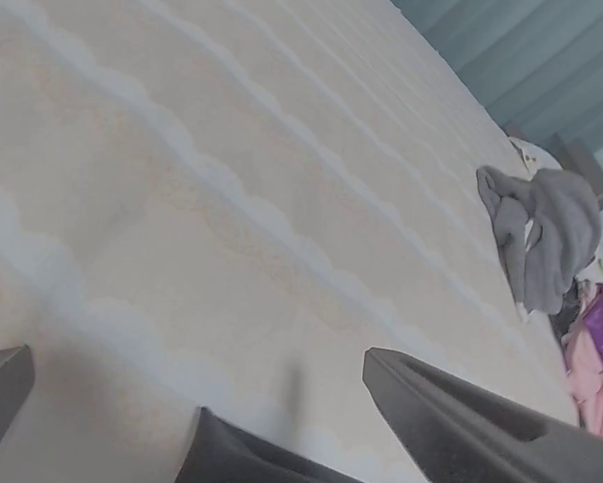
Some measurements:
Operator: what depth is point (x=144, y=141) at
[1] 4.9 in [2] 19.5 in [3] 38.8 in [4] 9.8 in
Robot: 1
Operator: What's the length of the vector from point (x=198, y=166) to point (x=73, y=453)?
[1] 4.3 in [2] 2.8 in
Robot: 1
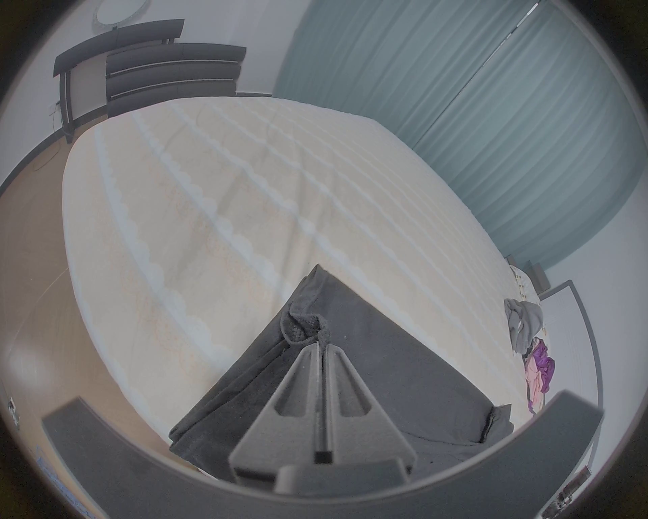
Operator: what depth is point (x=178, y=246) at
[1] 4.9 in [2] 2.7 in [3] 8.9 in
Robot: 1
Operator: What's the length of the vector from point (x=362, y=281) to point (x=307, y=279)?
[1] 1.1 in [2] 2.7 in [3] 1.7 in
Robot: 2
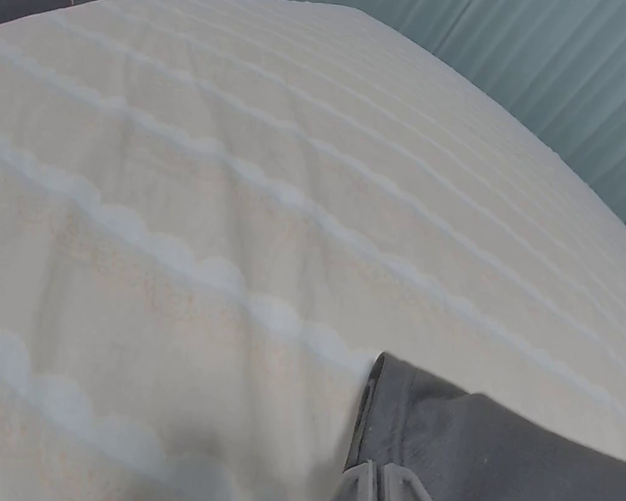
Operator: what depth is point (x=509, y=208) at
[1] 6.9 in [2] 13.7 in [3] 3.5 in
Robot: 2
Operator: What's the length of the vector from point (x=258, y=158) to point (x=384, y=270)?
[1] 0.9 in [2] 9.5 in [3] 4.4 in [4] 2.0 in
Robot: 3
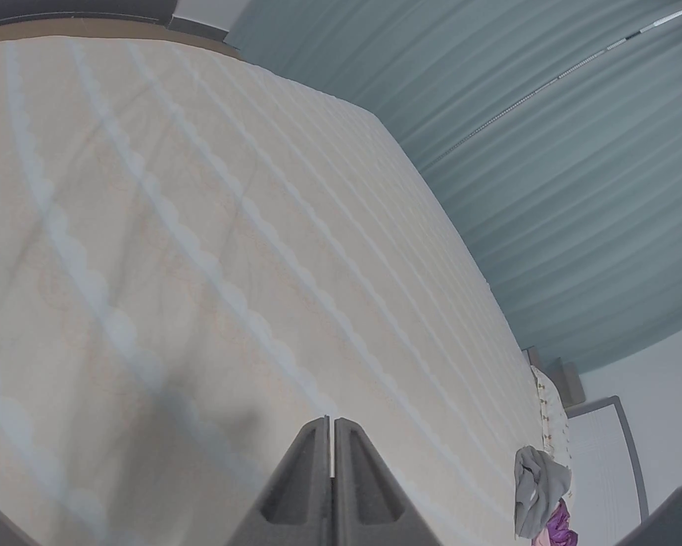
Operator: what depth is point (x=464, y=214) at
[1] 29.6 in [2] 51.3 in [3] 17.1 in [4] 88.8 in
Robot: 2
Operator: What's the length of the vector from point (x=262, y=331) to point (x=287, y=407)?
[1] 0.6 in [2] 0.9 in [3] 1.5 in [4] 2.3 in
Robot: 4
